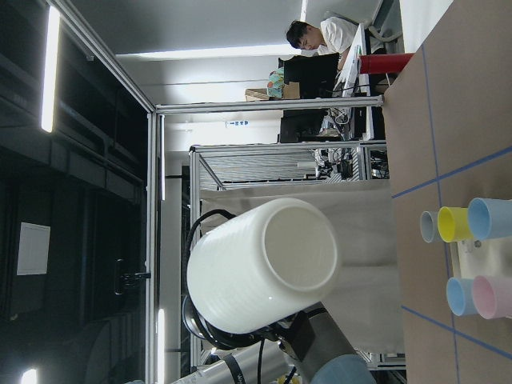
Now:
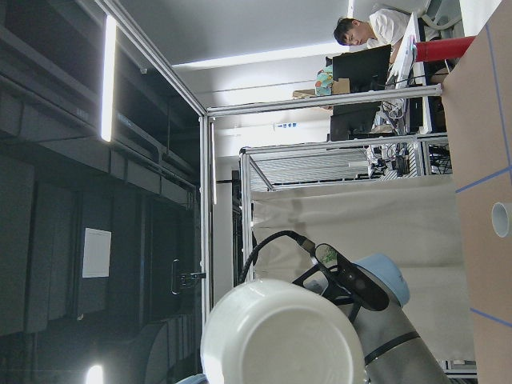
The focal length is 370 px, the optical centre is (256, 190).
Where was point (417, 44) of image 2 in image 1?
[361, 57]
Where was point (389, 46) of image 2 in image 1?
[337, 54]
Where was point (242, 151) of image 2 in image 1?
[191, 149]
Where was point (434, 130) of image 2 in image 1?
[375, 137]
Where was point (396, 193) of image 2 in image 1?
[339, 195]
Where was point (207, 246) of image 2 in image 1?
[153, 245]
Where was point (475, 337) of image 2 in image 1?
[404, 332]
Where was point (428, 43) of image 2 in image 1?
[371, 56]
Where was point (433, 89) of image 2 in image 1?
[374, 100]
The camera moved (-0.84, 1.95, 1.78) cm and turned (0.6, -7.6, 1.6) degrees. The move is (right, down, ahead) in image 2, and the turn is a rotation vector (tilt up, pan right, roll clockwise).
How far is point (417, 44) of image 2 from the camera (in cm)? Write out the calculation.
Match in image 1: (361, 57)
Lens distortion: small
Without the rotation = (361, 57) rotated by (-0.6, 7.6, -1.6) degrees = (412, 51)
Shift in y = 51 − 44 = 7 px, too small to triangulate
Depth ≈ 125.0 cm
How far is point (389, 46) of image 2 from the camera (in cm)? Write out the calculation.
Match in image 1: (337, 54)
Lens distortion: small
Without the rotation = (337, 54) rotated by (-0.6, 7.6, -1.6) degrees = (386, 50)
Shift in y = 50 − 46 = 4 px, too small to triangulate
Depth ≈ 205.0 cm
